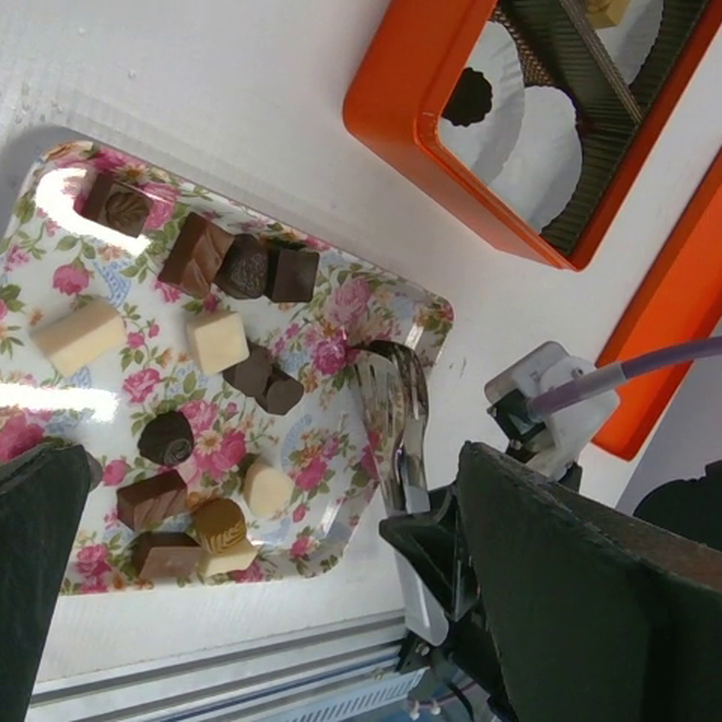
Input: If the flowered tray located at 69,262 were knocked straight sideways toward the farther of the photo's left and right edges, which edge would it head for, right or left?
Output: right
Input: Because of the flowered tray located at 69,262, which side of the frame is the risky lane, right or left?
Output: left
